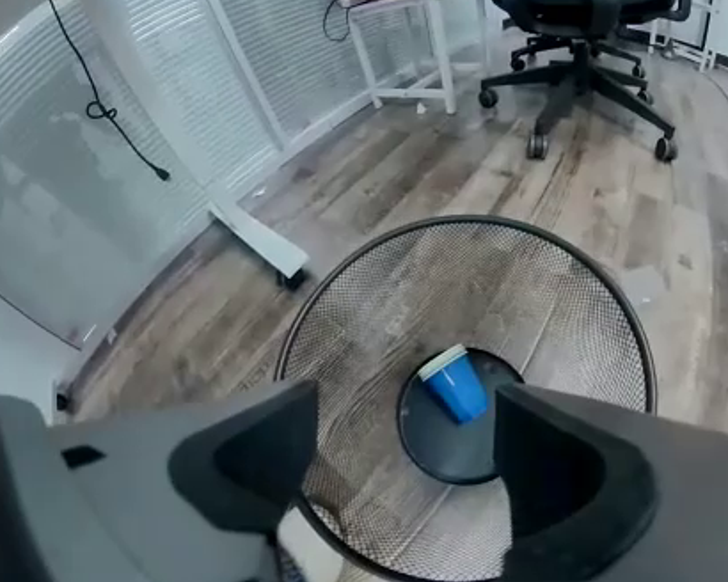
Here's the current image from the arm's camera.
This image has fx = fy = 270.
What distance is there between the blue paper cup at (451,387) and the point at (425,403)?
57mm
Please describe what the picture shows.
The picture shows a gripper positioned above a black mesh wastebasket containing a blue cup, on a wood-patterned floor with a black office chair and white-framed partitions in the background.
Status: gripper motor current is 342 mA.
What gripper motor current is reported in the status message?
The reported gripper motor current is 342 mA.
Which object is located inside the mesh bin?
A blue cup
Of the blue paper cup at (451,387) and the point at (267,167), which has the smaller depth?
The blue paper cup at (451,387)
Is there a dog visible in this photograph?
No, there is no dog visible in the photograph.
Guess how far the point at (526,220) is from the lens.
472mm
